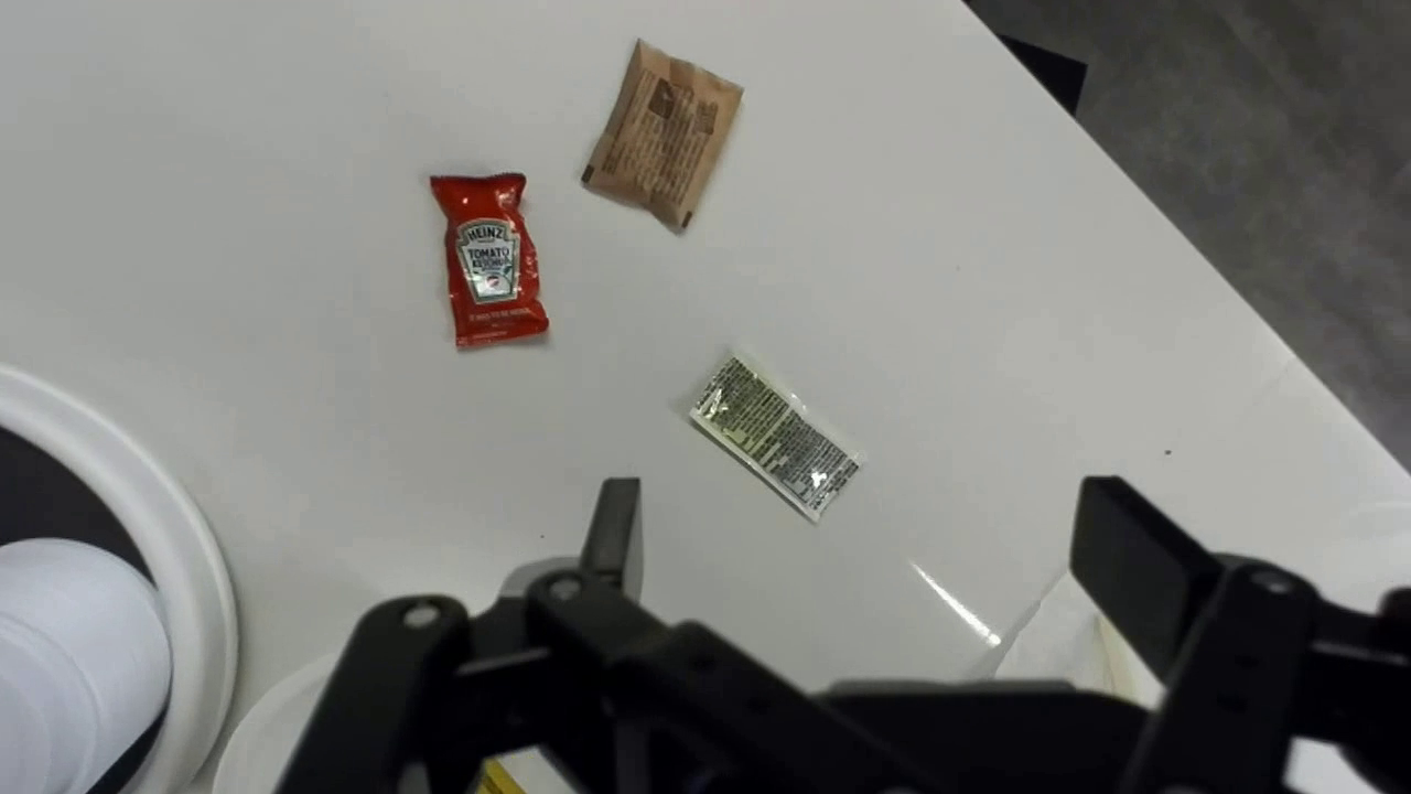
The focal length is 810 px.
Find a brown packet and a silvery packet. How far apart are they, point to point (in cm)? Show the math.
Brown packet: pixel (665, 137), depth: about 33.6 cm
Silvery packet: pixel (778, 438), depth: about 36.4 cm
Gap across the image: about 13.6 cm
Depth gap = 36.4 - 33.6 = 2.8 cm
Distance = sqrt(gap across the image^2 + depth gap^2) = sqrt(13.6^2 + 2.8^2) = 13.9 cm
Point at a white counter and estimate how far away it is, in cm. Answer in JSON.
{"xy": [275, 133], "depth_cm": 32.7}
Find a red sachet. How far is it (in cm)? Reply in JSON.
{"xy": [491, 261], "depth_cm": 33.4}
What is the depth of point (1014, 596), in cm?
38.7
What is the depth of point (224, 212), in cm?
33.0
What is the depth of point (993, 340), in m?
0.365
